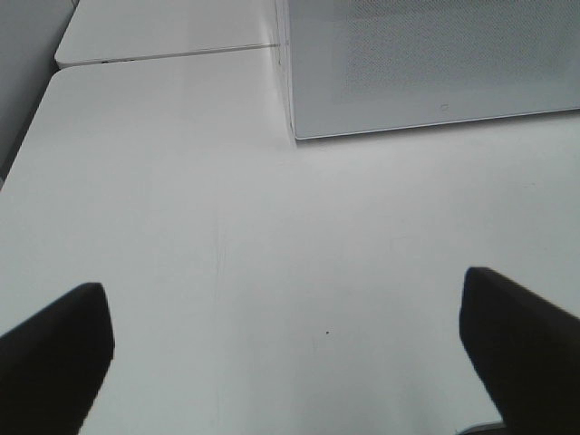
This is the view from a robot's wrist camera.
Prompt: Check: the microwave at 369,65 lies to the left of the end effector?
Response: No

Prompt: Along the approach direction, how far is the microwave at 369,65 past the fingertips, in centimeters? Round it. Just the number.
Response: 38

